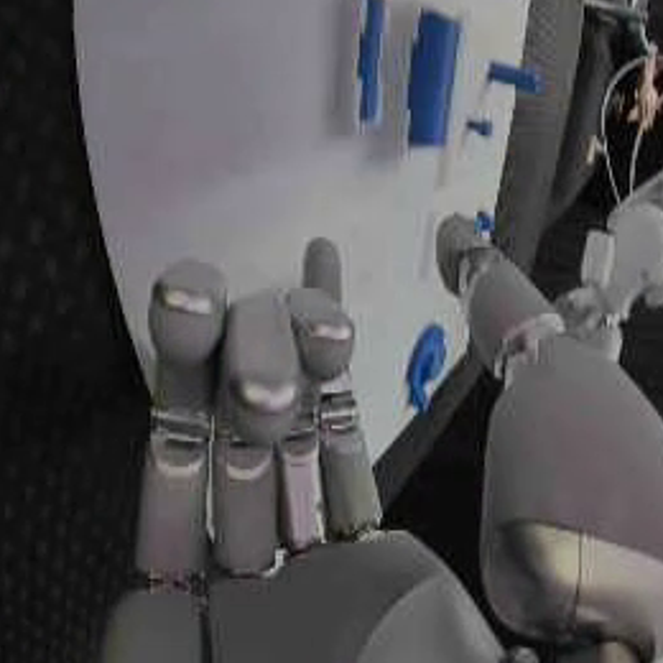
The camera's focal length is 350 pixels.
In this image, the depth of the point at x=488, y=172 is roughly 31 centimetres.
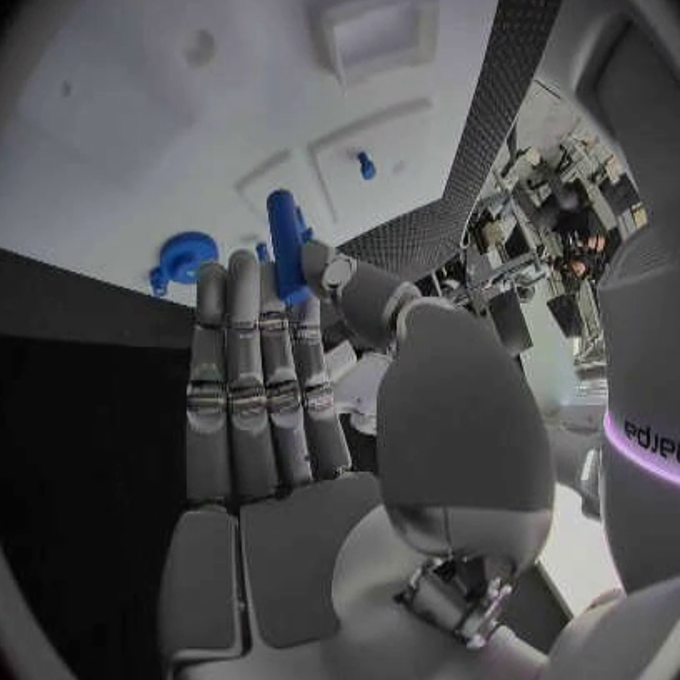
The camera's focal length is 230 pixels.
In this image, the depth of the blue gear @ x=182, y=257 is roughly 18 centimetres.
